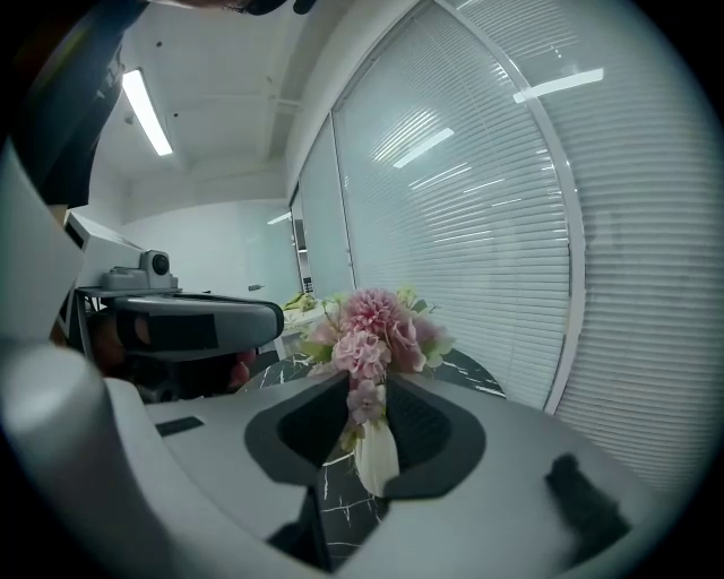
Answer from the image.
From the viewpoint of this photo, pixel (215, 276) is 2.20 m away.
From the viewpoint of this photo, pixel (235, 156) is 2.20 m away.
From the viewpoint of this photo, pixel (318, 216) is 1.56 m away.
